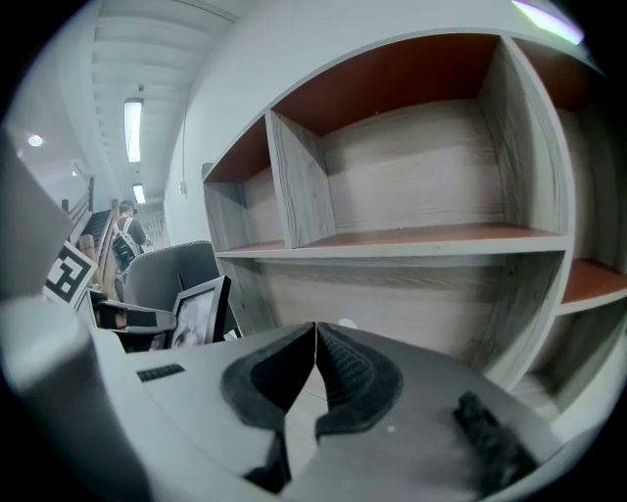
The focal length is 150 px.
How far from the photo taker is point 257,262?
48.0 centimetres

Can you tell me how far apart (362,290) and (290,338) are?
243mm

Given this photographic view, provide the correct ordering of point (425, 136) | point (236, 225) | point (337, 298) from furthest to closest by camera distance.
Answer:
point (236, 225) > point (337, 298) > point (425, 136)

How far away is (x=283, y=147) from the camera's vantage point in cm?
18.0

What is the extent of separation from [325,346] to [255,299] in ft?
1.469

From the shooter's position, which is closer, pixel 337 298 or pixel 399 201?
pixel 399 201

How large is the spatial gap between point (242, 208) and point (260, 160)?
18.8 cm

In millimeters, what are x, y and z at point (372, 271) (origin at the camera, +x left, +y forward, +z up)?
(-109, 272, -38)

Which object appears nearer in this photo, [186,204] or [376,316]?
[376,316]

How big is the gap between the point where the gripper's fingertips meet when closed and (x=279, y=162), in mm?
188

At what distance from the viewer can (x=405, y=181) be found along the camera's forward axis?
20.4 cm

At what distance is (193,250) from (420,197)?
0.611 m

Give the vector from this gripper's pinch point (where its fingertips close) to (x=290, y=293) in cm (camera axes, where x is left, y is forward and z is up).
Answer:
(6.9, 32.1, -7.3)

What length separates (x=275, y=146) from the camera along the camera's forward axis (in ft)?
0.553

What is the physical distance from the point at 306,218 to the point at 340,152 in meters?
0.155

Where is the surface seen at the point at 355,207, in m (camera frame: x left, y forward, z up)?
(-0.073, 0.263, 0.082)

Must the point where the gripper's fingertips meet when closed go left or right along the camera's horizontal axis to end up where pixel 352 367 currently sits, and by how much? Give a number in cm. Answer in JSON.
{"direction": "right", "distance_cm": 2.6}

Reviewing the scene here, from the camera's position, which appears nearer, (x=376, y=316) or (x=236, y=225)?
(x=376, y=316)

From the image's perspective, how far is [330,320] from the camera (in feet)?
1.193

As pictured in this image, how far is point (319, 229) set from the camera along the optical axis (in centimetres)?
24.6

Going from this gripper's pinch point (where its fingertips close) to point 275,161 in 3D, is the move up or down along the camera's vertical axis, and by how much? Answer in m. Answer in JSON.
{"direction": "up", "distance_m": 0.171}

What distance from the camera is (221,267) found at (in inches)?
15.20

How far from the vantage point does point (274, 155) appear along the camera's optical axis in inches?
6.75

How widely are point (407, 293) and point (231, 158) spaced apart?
0.451m

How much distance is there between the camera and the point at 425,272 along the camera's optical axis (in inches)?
8.53

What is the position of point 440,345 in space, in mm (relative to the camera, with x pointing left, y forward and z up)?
(-254, 217, -192)

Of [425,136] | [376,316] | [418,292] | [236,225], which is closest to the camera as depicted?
[425,136]
